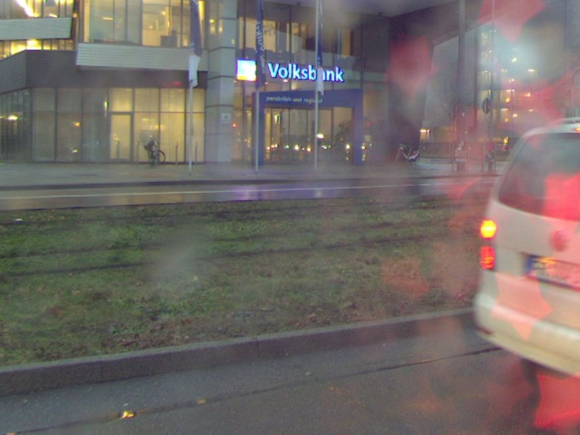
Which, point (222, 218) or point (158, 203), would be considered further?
point (158, 203)

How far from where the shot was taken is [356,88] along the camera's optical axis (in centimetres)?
3861

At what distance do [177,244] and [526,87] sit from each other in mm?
25456

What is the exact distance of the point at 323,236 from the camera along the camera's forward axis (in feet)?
32.2

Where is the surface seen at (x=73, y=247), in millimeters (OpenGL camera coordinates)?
(-2517, -324, -8924)

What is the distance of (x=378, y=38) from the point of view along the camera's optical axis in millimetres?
43161

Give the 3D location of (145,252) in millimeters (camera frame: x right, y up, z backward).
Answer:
(-1652, -373, -8712)

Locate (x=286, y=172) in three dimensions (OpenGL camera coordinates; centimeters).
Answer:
(-9, 134, -2291)

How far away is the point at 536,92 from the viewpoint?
31554 millimetres

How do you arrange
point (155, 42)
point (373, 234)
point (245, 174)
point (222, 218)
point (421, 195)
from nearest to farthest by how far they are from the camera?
point (373, 234) → point (222, 218) → point (421, 195) → point (245, 174) → point (155, 42)

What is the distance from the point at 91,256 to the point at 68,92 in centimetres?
3255

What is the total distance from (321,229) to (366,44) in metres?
35.6

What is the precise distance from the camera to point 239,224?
1131cm

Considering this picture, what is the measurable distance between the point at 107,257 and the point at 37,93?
3333 cm

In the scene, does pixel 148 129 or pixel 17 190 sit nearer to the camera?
pixel 17 190

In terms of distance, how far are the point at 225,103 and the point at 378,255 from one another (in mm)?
28662

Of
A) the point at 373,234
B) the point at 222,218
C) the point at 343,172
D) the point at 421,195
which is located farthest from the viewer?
the point at 343,172

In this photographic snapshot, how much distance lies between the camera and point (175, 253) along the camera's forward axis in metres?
8.49

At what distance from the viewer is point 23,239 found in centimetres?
964

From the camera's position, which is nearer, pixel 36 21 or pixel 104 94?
pixel 104 94

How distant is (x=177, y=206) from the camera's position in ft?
47.4

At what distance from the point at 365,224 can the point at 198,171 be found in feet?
41.8

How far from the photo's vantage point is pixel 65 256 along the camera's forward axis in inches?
331
